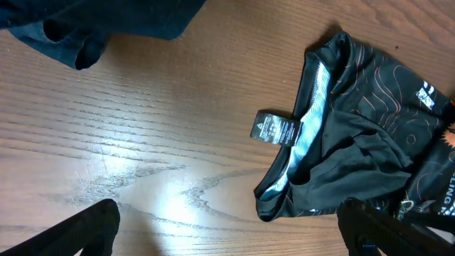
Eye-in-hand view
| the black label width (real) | 1.2 inches |
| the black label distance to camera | 9.7 inches |
